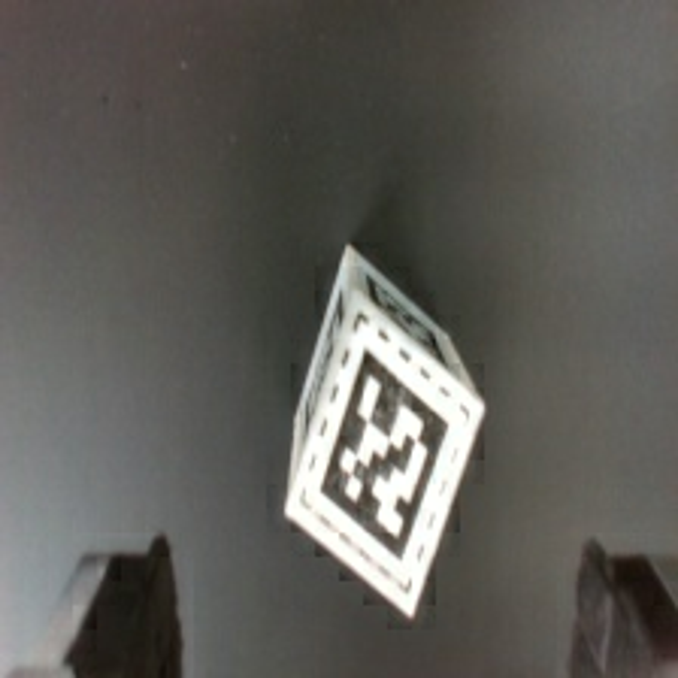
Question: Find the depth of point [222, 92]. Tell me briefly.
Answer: The camera is 11.7 centimeters from point [222, 92].

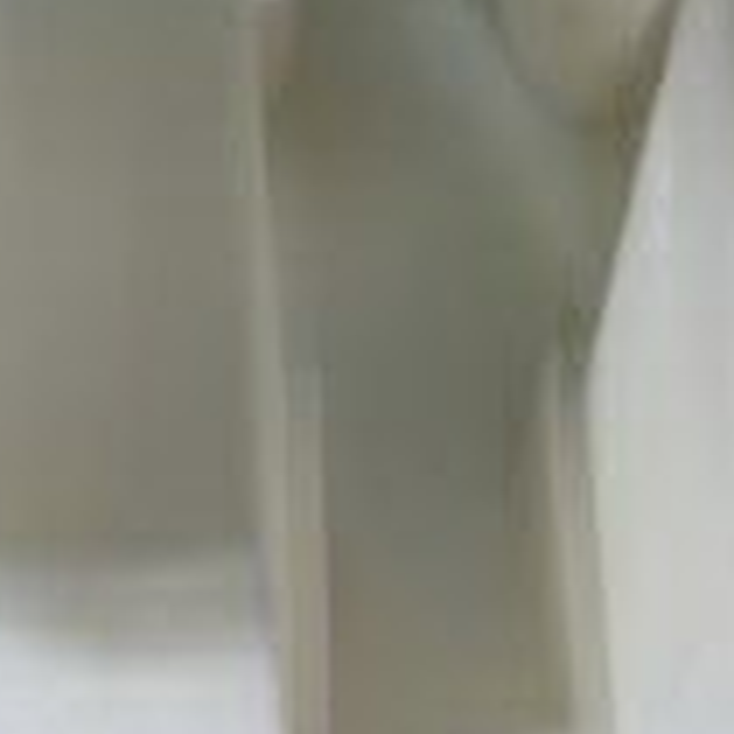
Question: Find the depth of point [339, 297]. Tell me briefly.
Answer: The camera is 19.1 centimeters from point [339, 297].

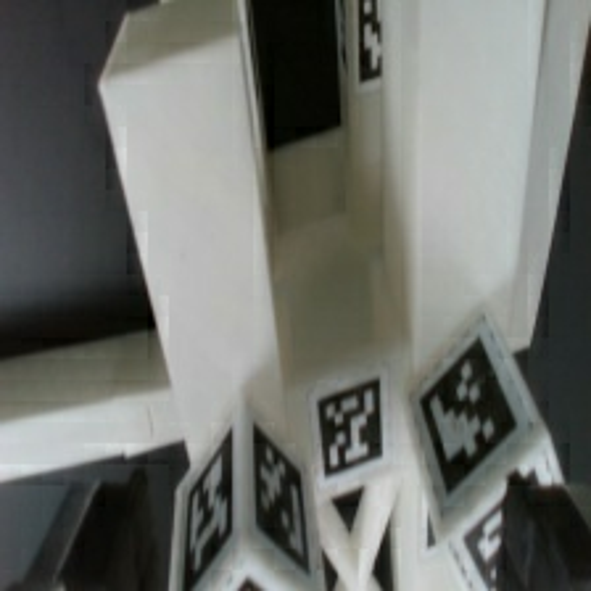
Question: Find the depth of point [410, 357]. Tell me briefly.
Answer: The camera is 12.8 centimeters from point [410, 357].

